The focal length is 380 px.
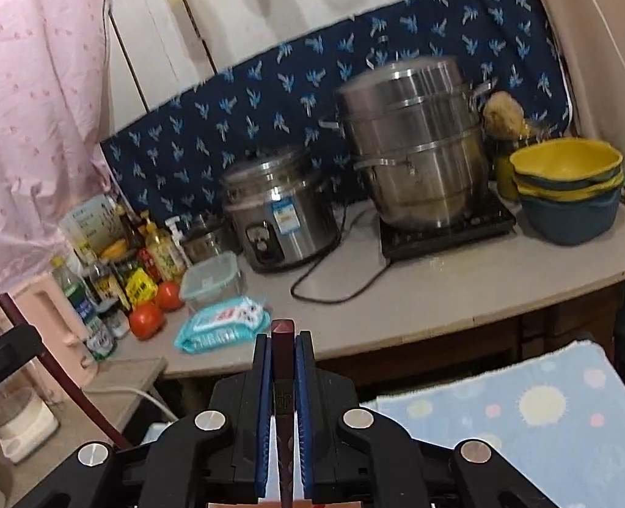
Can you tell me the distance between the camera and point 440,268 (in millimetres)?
685

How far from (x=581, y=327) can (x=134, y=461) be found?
2.781 feet

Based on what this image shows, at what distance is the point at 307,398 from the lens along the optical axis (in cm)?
9.1

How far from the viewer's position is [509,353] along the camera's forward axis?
0.708 m

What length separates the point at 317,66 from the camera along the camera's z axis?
3.069ft

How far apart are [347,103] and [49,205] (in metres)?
0.889

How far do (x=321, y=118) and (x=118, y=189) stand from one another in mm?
748

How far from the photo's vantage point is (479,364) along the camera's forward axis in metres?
0.715

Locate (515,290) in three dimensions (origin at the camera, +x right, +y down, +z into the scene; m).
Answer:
(0.327, 0.058, 0.545)

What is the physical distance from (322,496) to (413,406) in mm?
433

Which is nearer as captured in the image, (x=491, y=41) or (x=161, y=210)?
(x=491, y=41)

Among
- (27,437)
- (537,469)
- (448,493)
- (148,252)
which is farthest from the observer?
(148,252)

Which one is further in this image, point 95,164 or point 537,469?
point 95,164

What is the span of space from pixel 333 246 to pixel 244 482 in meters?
0.870

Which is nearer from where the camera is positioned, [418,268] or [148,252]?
[418,268]

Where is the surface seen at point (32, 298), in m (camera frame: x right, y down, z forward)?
(-0.532, 0.087, 0.574)

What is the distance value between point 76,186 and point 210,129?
0.477 metres

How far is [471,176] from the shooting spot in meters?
0.691

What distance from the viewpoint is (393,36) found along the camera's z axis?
874 mm

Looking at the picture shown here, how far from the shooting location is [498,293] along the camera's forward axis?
1.828 ft

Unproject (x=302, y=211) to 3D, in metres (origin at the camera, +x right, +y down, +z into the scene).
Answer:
(-0.023, -0.096, 0.851)

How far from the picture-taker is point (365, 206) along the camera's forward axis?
1.142 m

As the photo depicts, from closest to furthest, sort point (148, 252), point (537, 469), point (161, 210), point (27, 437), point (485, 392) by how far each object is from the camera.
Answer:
point (537, 469) → point (485, 392) → point (27, 437) → point (148, 252) → point (161, 210)
